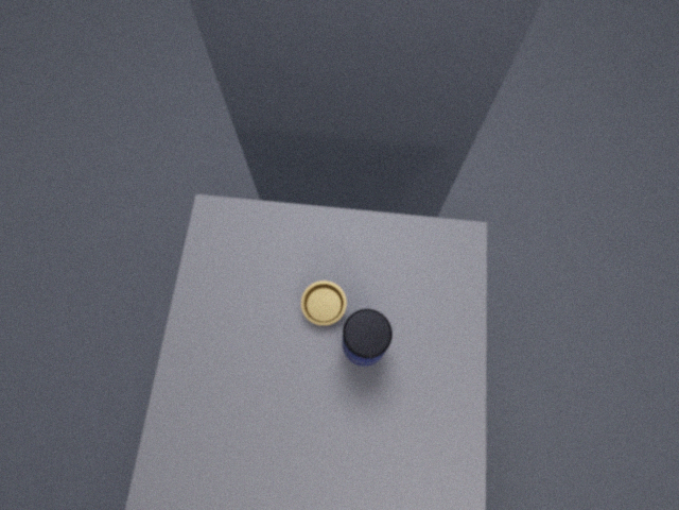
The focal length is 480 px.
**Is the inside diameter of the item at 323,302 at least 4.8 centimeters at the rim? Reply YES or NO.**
YES

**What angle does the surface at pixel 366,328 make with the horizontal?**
~0 degrees

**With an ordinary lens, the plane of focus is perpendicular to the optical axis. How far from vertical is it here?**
~71 degrees

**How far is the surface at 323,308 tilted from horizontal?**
~0 degrees

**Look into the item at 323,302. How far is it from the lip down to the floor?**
~1.4 centimeters

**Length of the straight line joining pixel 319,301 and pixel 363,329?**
~14.4 centimeters

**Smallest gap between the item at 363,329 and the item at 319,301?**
~2.0 centimeters

